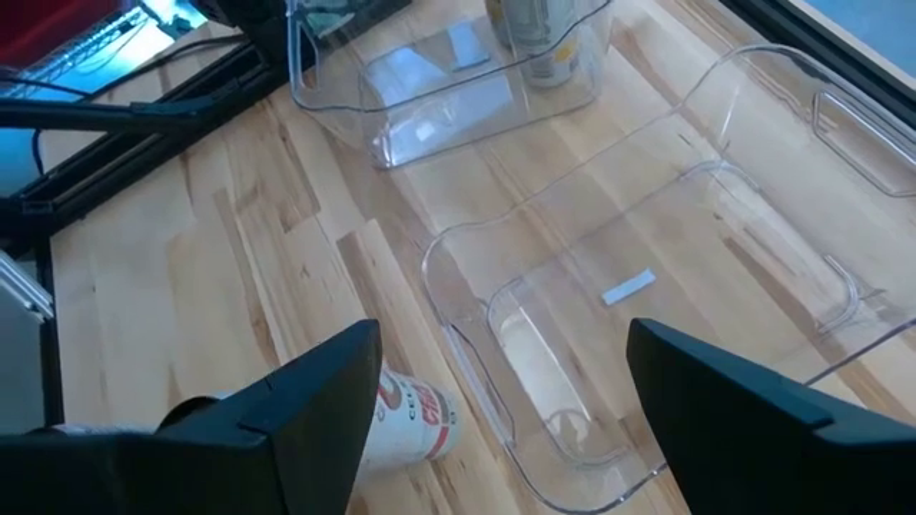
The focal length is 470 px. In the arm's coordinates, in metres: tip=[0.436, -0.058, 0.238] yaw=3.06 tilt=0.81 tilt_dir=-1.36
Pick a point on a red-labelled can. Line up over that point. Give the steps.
Red-labelled can: at (412, 417)
Going straight down, the gripper lands at: (582, 414)
Gap right in the picture ≈ -0.086 m
Gap up in the picture ≈ -0.006 m
Picture right, in the arm's axes = (cos(yaw), sin(yaw)) = (cos(3.06), sin(3.06)) = (-0.997, 0.082)
Picture up, in the arm's axes = (-sin(yaw), cos(yaw)) = (-0.082, -0.997)
Move = gap right * picture right + gap up * picture up = -0.086 * (-0.997, 0.082) + (-0.006) * (-0.082, -0.997) = (0.086, -0.001) m
Goal = tip + move = (0.436, -0.058) + (0.086, -0.001) = (0.522, -0.059) m
Distance to move = sqrt(0.086^2 + (-0.001)^2) = 0.086 m
Lined up before the move (within 0.02 m)? 0.086 >= 0.02, so no
